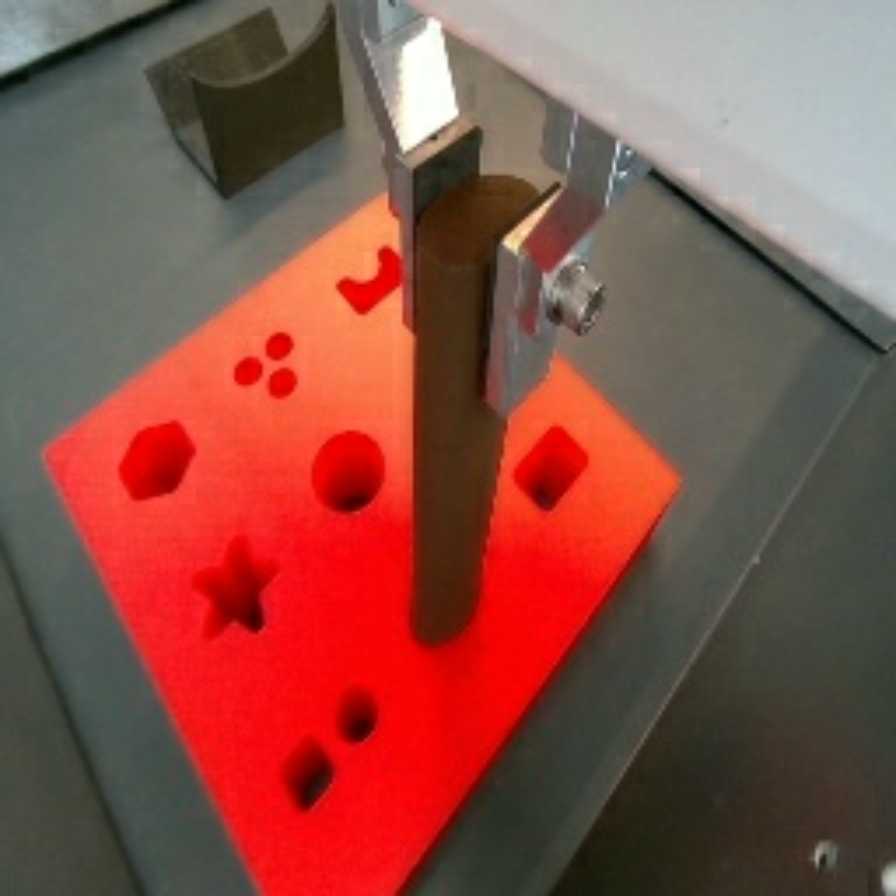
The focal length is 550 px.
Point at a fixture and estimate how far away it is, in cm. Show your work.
Location: (253, 106)
Edge pixels: (175, 138), (338, 57)
Apparent size = √((338 - 175)² + (138 - 57)²) = 182 px
True size ≈ 14.6 cm
Distance from the camera = focal length · true size / apparent size = 550 · 14.6 / 182 = 44.1 cm
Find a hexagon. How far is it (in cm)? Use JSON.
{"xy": [155, 456], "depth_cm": 28.8}
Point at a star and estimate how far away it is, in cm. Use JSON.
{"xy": [239, 586], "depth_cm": 26.3}
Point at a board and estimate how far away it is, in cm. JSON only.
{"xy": [141, 561], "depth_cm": 24.9}
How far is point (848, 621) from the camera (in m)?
0.210
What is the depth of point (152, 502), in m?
0.262
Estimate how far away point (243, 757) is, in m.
0.216
